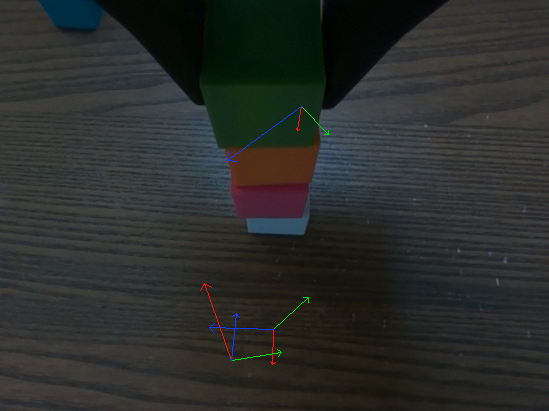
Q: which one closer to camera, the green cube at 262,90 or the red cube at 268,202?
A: the green cube
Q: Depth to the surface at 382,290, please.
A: 16.4 centimetres
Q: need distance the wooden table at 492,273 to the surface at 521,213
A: 3.4 centimetres
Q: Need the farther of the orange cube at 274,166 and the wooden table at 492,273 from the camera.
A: the wooden table
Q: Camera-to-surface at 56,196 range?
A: 17.8 centimetres
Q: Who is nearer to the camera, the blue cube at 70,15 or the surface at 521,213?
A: the surface at 521,213
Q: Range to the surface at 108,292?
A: 16.3 centimetres
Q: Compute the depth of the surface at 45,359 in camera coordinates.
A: 15.4 centimetres
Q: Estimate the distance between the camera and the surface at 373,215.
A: 17.6 centimetres
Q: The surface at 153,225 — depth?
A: 17.3 centimetres
